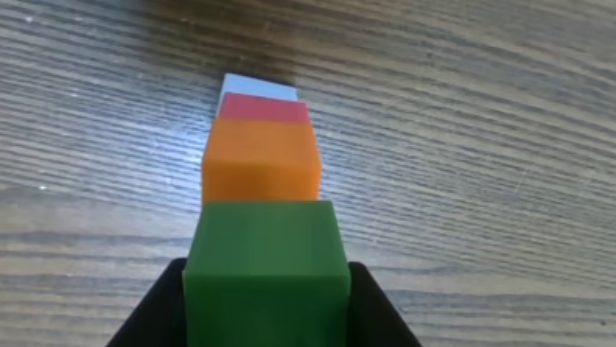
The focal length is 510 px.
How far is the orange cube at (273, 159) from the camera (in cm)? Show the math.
True size: about 2.7 cm
Endpoints: (204, 159), (319, 159)
Size in pixels = 319 - 204 = 115 px
Depth = focal length * true size / size in pixels = 510 * 2.7 / 115 = 12.0 cm
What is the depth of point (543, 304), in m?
0.219
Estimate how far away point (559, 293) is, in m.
0.217
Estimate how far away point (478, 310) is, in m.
0.220
